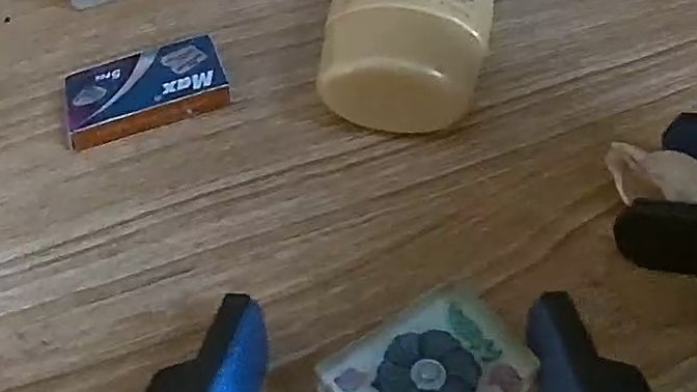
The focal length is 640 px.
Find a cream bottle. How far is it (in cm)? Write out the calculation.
Location: (411, 12)
Edge pixels: (330, 1), (491, 26)
Apparent span = sqrt((491 - 330)^2 + (26 - 1)^2) = 163 px
Actual span: about 4.6 cm
Distance = focal length * actual span / apparent span = 640 * 4.6 / 163 = 18.1 cm
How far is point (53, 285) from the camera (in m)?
0.13
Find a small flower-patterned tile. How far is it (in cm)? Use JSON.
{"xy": [426, 383], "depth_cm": 10.9}
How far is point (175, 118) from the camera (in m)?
0.17
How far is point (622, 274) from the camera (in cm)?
14.3
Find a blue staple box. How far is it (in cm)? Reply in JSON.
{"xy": [148, 92], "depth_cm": 16.8}
